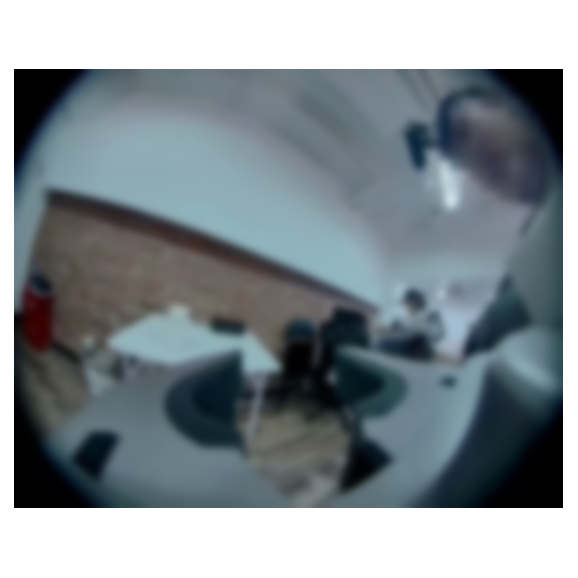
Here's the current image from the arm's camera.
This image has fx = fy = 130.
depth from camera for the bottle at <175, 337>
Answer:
The distance from the camera to the bottle at <175, 337> is 41.8 centimetres.
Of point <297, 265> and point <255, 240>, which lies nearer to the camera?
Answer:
Of point <255, 240> and point <297, 265>, the one nearer the lens is point <255, 240>.
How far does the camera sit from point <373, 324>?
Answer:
The z-distance from the camera to point <373, 324> is 261.4 centimetres.
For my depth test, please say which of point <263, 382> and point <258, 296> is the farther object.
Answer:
Ranking point <263, 382> and point <258, 296> by depth, the farther comes out as point <258, 296>.
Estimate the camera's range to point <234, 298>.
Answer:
Point <234, 298> lies at roughly 103.5 centimetres from the camera.
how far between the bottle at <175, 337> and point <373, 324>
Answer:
The estimated distance from point <373, 324> to the bottle at <175, 337> is 332.2 centimetres.
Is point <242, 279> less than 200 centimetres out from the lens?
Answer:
yes
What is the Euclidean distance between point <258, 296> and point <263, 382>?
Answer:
From point <258, 296> to point <263, 382> it is 69.7 centimetres.
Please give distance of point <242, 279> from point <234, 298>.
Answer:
As the crow flies, point <242, 279> to point <234, 298> is 17.6 centimetres.
